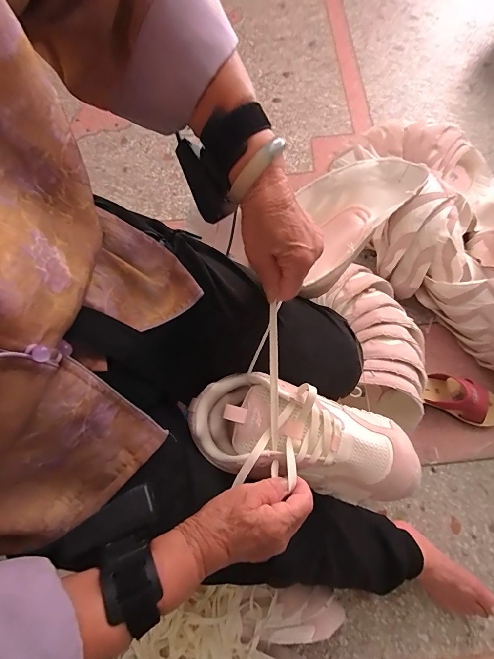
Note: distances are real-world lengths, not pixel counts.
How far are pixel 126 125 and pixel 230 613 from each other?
3.878ft

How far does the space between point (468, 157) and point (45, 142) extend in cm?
92.8

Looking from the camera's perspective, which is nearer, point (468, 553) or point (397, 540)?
point (397, 540)

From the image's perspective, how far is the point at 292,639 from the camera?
17.48 inches

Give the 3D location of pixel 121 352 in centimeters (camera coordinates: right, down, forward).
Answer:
(-10.2, 2.1, 28.9)

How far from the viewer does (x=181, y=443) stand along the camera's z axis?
0.372 metres

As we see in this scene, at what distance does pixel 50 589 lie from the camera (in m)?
0.224

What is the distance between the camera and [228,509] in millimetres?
275

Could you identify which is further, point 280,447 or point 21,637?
point 280,447

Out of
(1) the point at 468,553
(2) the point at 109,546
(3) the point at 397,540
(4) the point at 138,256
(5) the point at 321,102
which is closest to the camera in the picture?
(2) the point at 109,546

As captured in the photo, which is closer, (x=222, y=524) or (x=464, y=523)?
(x=222, y=524)

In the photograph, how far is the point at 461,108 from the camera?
998 mm

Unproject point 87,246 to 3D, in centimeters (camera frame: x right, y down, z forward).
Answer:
(-10.9, -5.5, 25.1)

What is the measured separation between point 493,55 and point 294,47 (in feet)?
1.934

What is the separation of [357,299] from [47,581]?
595 mm

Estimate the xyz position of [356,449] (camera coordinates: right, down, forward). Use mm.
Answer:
(115, 126, 340)

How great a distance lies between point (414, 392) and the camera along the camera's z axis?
1.775ft

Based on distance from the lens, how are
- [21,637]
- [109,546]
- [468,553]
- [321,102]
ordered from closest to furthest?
1. [21,637]
2. [109,546]
3. [468,553]
4. [321,102]

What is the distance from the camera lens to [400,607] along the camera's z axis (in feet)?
1.879

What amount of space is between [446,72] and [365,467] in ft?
4.116

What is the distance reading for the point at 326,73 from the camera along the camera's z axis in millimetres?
1076

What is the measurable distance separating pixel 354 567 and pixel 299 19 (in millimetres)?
1481

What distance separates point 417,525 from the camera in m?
0.616
